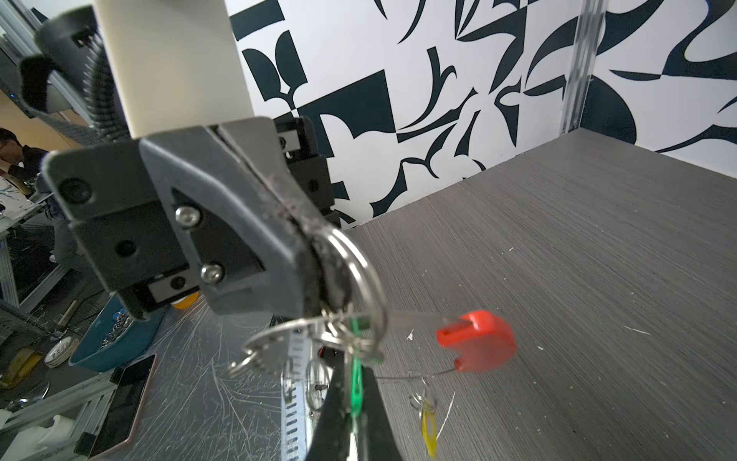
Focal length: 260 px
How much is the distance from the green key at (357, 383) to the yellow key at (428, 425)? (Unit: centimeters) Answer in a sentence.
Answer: A string stretched from the green key at (357, 383) to the yellow key at (428, 425) would measure 33.0 cm.
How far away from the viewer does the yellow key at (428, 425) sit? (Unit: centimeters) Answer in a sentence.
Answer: The z-distance from the camera to the yellow key at (428, 425) is 33.4 cm.
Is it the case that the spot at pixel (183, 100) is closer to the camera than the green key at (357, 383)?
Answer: No
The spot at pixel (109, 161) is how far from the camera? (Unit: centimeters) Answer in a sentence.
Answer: The distance from the camera to the spot at pixel (109, 161) is 8.4 cm.
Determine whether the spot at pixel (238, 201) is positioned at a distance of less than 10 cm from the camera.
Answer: Yes
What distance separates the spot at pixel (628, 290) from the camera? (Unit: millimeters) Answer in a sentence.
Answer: The spot at pixel (628, 290) is at a depth of 371 mm.
